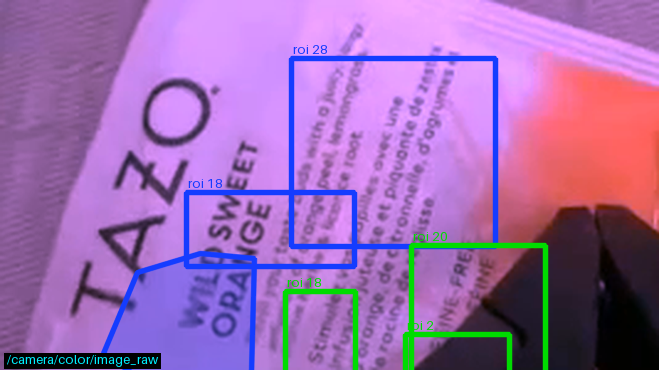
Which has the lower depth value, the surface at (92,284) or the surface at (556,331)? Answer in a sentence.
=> Comparing the surface at (92,284) with the surface at (556,331), the nearer to the camera is the surface at (556,331).
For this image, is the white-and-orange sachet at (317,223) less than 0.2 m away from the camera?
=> Yep.
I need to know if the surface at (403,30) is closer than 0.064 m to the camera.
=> Nope.
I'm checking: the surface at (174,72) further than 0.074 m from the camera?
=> Yep.
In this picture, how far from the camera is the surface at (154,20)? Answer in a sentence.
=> The distance from the camera to the surface at (154,20) comes out to 0.130 m.
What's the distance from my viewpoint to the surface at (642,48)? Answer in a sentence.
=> Judging by eye, the surface at (642,48) is 0.111 m from the camera.
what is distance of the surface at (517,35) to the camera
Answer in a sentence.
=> From the lens, the surface at (517,35) is about 0.116 m away.
